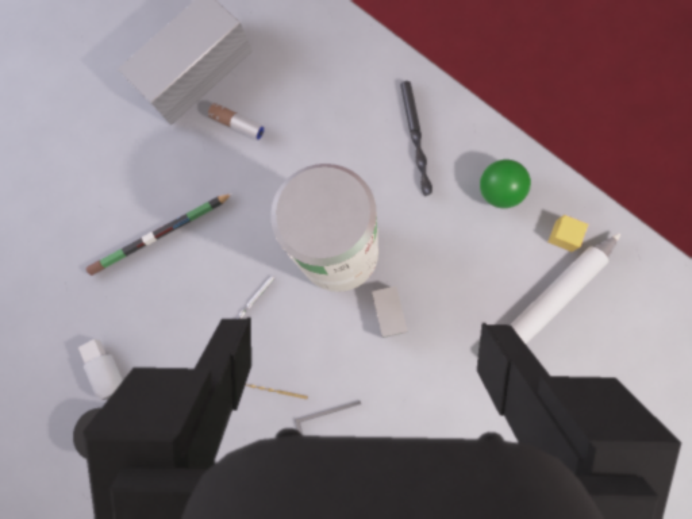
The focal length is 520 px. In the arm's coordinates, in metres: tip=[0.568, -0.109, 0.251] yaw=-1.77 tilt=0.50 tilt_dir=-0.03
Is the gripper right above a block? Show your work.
Block: at (389, 311)
Spot straight below the gripper: (375, 356)
Offset right in the image ≈ 0.010 m
Offset up in the image ≈ 0.035 m
Image right, in the arm's axes = (cos(yaw), sin(yaw)) = (cos(-1.77), sin(-1.77)) = (-0.198, -0.980)
Image up, in the arm's axes = (-sin(yaw), cos(yaw)) = (0.980, -0.198)
Move = offset right * image right + offset up * image up = 0.010 * (-0.198, -0.980) + 0.035 * (0.980, -0.198) = (0.032, -0.017) m
New position = tip + move = (0.568, -0.109) + (0.032, -0.017) = (0.600, -0.126) m
Length of the move = sqrt(0.032^2 + (-0.017)^2) = 0.036 m
Lined up (within 0.02 m)? 0.036 >= 0.02, so no
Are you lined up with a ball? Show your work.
Ball: at (504, 184)
Spot straight below the gripper: (375, 356)
Offset right in the image ≈ 0.099 m
Offset up in the image ≈ 0.132 m
Image right, in the arm's axes = (cos(yaw), sin(yaw)) = (cos(-1.77), sin(-1.77)) = (-0.198, -0.980)
Image up, in the arm's axes = (-sin(yaw), cos(yaw)) = (0.980, -0.198)
Move = offset right * image right + offset up * image up = 0.099 * (-0.198, -0.980) + 0.132 * (0.980, -0.198) = (0.110, -0.123) m
New position = tip + move = (0.568, -0.109) + (0.110, -0.123) = (0.678, -0.232) m
Length of the move = sqrt(0.110^2 + (-0.123)^2) = 0.165 m
Lined up (within 0.02 m)? 0.165 >= 0.02, so no
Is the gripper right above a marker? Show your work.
Marker: at (564, 289)
Spot straight below the gripper: (375, 356)
Offset right in the image ≈ 0.144 m
Offset up in the image ≈ 0.054 m
Image right, in the arm's axes = (cos(yaw), sin(yaw)) = (cos(-1.77), sin(-1.77)) = (-0.198, -0.980)
Image up, in the arm's axes = (-sin(yaw), cos(yaw)) = (0.980, -0.198)
Move = offset right * image right + offset up * image up = 0.144 * (-0.198, -0.980) + 0.054 * (0.980, -0.198) = (0.024, -0.152) m
New position = tip + move = (0.568, -0.109) + (0.024, -0.152) = (0.592, -0.261) m
Length of the move = sqrt(0.024^2 + (-0.152)^2) = 0.154 m
Lined up (within 0.02 m)? 0.154 >= 0.02, so no
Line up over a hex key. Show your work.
Hex key: at (325, 412)
Spot straight below the gripper: (375, 356)
Offset right in the image ≈ -0.040 m
Offset up in the image ≈ -0.045 m
Image right, in the arm's axes = (cos(yaw), sin(yaw)) = (cos(-1.77), sin(-1.77)) = (-0.198, -0.980)
Image up, in the arm's axes = (-sin(yaw), cos(yaw)) = (0.980, -0.198)
Move = offset right * image right + offset up * image up = -0.040 * (-0.198, -0.980) + (-0.045) * (0.980, -0.198) = (-0.036, 0.048) m
New position = tip + move = (0.568, -0.109) + (-0.036, 0.048) = (0.532, -0.061) m
Length of the move = sqrt((-0.036)^2 + 0.048^2) = 0.060 m
Lined up before the move (within 0.02 m)? 0.060 >= 0.02, so no
